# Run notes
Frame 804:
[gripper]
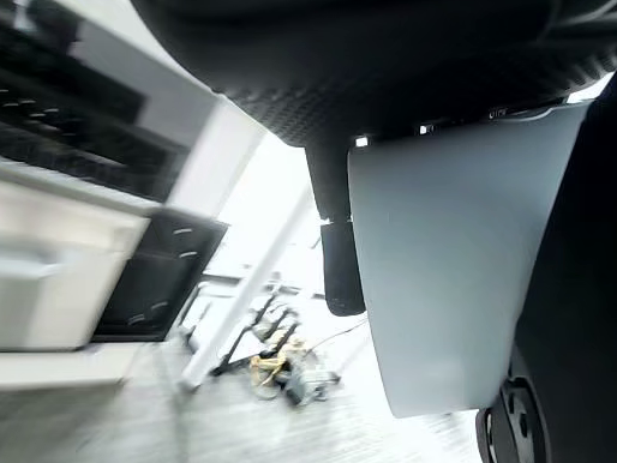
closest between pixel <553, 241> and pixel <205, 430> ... pixel <553, 241>
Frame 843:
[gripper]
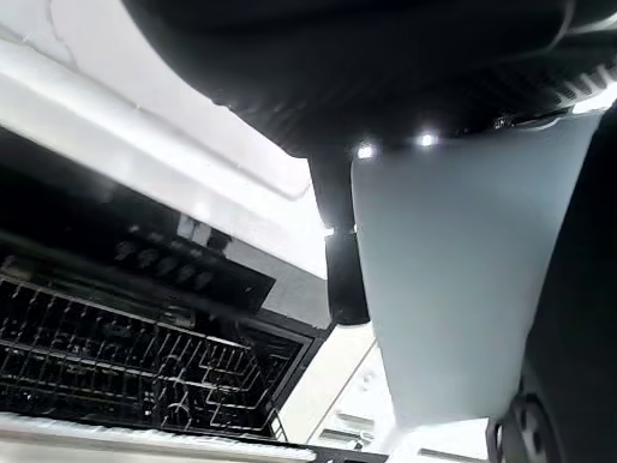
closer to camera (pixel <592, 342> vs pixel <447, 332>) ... pixel <592, 342>
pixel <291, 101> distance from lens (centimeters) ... 5.7
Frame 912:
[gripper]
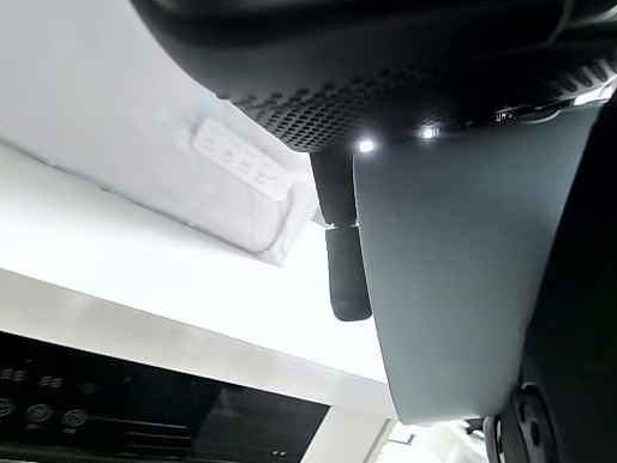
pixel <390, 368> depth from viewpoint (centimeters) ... 9.2
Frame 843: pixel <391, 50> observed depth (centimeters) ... 5.1
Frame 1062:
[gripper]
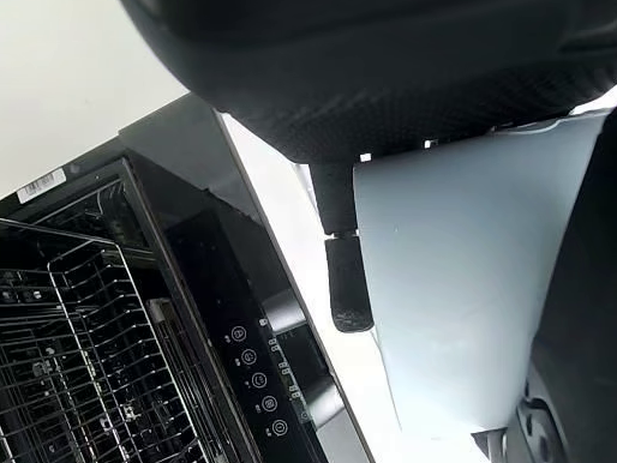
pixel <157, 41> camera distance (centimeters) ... 4.8
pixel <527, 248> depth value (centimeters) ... 6.8
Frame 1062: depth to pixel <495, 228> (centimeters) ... 6.8
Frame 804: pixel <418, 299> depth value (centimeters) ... 8.2
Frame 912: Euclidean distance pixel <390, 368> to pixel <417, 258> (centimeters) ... 3.2
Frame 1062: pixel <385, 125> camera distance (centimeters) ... 6.3
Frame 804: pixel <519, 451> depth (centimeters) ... 7.5
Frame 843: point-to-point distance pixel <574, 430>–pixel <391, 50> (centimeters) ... 7.3
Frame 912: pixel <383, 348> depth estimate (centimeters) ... 9.2
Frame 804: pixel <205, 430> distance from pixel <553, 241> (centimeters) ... 116.2
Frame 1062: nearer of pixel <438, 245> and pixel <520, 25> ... pixel <520, 25>
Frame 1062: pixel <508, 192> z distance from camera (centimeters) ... 6.6
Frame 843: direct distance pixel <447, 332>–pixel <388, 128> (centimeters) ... 5.0
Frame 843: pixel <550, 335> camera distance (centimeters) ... 7.0
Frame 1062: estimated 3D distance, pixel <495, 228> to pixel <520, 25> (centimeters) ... 3.6
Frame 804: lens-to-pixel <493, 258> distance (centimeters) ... 7.4
